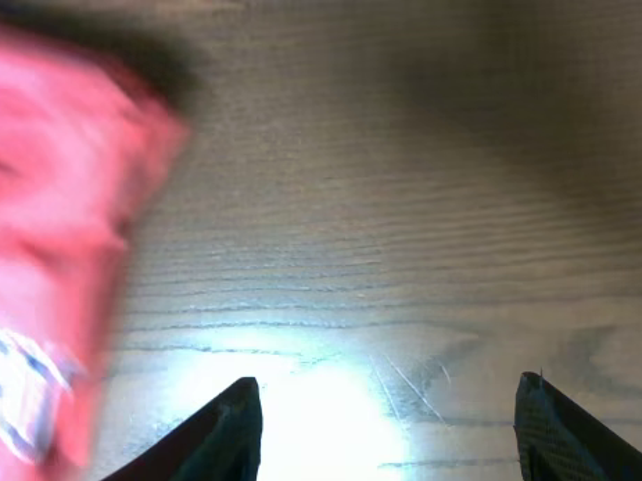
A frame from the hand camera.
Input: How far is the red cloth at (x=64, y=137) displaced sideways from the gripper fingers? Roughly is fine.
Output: Left: 0.15 m
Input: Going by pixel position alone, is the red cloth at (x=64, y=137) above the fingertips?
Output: Yes
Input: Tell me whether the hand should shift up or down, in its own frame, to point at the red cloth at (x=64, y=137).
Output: Up
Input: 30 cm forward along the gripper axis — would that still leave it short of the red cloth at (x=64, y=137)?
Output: No
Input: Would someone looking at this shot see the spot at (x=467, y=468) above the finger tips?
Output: No
